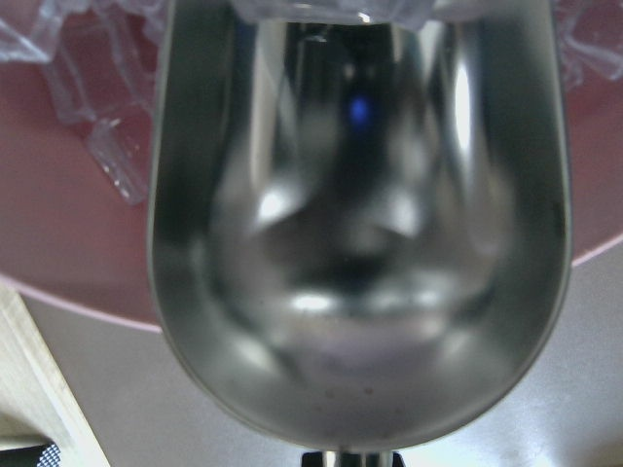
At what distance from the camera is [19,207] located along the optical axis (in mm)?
118

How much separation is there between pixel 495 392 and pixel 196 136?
4.01 inches

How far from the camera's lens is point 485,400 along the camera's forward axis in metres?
0.12

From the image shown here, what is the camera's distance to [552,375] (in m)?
0.32

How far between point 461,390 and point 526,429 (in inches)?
12.52

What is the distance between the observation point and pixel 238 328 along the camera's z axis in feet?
0.39

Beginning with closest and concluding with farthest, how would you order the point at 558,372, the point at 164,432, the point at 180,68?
the point at 180,68 < the point at 558,372 < the point at 164,432

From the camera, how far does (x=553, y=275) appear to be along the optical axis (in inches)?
4.73

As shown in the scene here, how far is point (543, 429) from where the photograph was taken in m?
0.38

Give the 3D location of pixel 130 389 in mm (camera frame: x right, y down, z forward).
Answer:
(-125, 109, 310)

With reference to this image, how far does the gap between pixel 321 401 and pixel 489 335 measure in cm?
4.8

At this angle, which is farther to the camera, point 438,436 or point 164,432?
point 164,432

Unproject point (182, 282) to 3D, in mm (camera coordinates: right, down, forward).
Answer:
(-33, 13, 116)

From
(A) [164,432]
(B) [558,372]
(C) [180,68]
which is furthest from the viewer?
(A) [164,432]

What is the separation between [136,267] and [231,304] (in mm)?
34

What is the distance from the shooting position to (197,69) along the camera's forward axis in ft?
0.35

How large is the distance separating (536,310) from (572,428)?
335 millimetres

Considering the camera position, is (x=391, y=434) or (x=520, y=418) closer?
(x=391, y=434)

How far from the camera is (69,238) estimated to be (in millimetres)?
125

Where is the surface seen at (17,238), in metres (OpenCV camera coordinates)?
(-0.074, 0.002, 0.113)

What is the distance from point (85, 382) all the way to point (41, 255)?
0.737 ft

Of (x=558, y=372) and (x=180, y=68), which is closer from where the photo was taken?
(x=180, y=68)

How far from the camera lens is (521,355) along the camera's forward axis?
0.12 m
